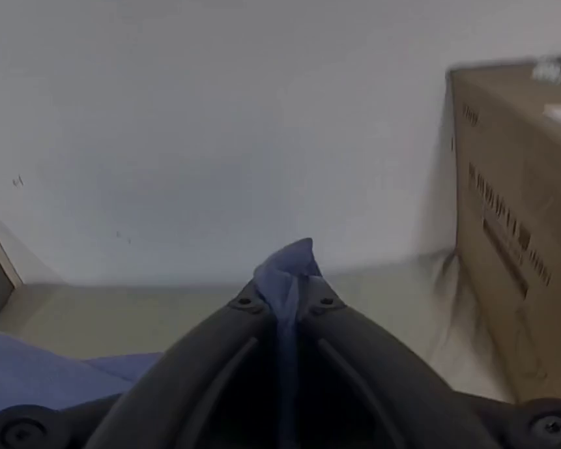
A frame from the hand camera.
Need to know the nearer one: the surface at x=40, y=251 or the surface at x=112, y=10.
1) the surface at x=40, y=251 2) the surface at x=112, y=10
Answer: 2) the surface at x=112, y=10
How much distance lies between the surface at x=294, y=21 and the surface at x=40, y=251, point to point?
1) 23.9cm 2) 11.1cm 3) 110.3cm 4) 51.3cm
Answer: 3) 110.3cm
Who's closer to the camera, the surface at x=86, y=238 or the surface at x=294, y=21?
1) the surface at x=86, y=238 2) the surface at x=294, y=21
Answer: 2) the surface at x=294, y=21
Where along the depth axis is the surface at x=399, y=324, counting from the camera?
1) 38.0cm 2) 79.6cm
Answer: 2) 79.6cm
